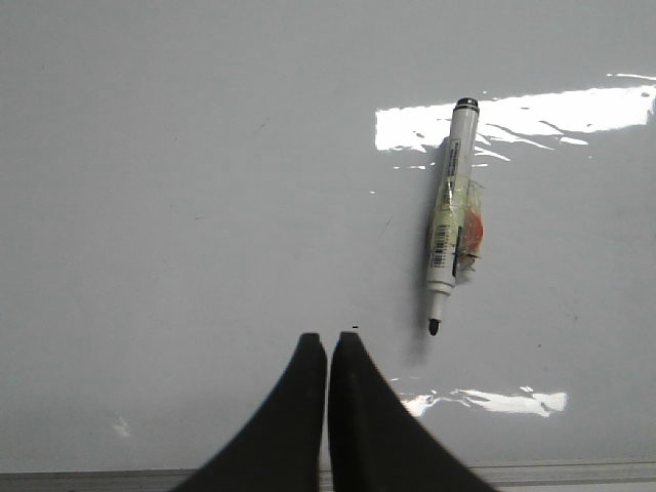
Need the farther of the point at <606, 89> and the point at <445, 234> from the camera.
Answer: The point at <606, 89> lies farther out.
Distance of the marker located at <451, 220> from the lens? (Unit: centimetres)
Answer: Looks like 26.9 cm.
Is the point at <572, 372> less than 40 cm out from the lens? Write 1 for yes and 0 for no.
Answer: 1
